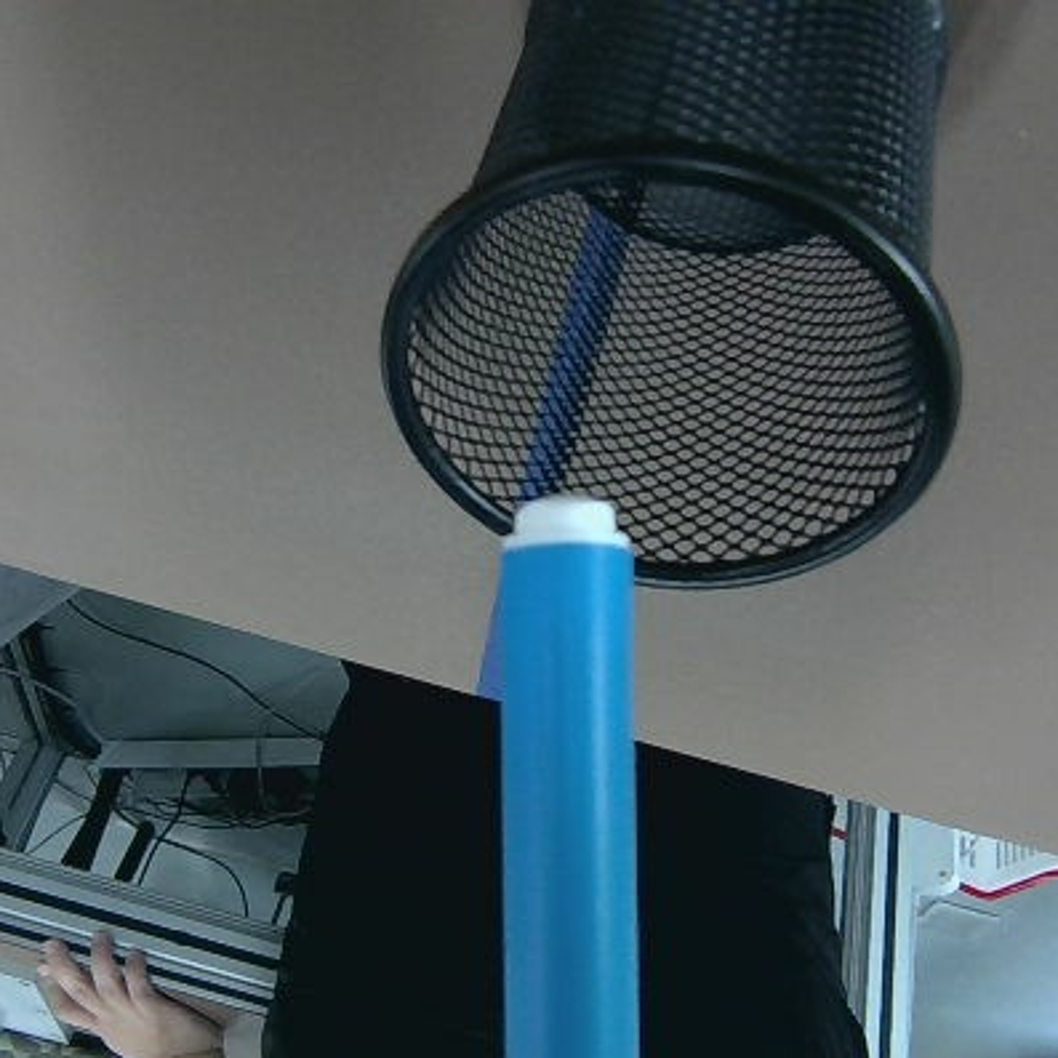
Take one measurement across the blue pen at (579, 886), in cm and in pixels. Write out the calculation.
Actual size ≈ 1.3 cm
Endpoints: (505, 888), (636, 886)
Size in the image = √((636 - 505)² + (888 - 886)²) = 131 px
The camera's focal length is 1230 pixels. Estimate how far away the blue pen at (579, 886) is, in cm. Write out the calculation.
Distance from the camera = focal length · actual size / size in the image = 1230 · 1.3 / 131 = 12.2 cm
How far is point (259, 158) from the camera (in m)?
0.297
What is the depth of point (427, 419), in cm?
21.7
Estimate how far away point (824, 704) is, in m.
0.417
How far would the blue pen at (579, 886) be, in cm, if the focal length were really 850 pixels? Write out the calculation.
Distance from the camera = focal length · actual size / size in the image = 850 · 1.3 / 131 = 8.4 cm
